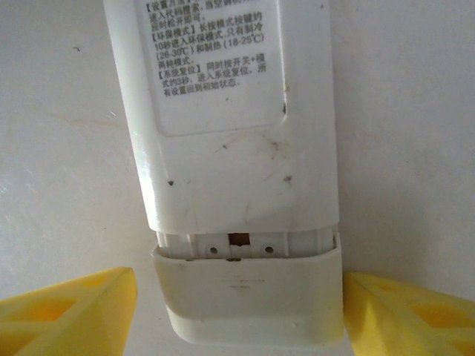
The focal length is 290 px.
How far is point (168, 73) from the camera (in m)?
0.068
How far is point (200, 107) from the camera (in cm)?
6.9
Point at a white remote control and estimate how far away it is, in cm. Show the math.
Pixel: (230, 148)
Endpoints: (139, 177), (336, 167)
Size in the image = sqrt((336 - 139)^2 + (177 - 167)^2) = 197 px
Real size: about 5.1 cm
Distance = focal length * real size / size in the image = 290 * 5.1 / 197 = 7.5 cm
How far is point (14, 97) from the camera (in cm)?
9.8
